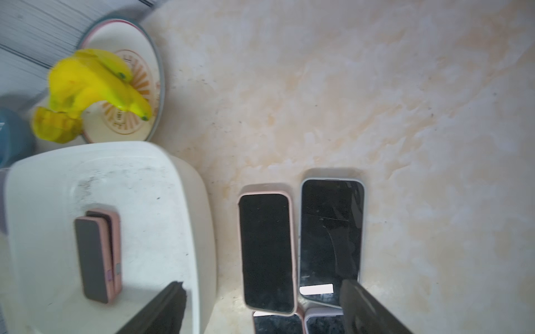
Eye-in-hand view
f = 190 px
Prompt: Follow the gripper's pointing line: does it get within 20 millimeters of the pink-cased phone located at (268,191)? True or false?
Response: False.

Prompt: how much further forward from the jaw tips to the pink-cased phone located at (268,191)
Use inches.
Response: 5.9 inches.

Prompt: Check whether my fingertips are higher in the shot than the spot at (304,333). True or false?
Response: True.

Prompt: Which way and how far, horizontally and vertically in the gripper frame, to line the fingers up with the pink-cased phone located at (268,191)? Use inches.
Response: Right by 0.1 inches; down by 1.7 inches.

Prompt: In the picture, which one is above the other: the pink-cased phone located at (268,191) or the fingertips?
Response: The pink-cased phone located at (268,191).

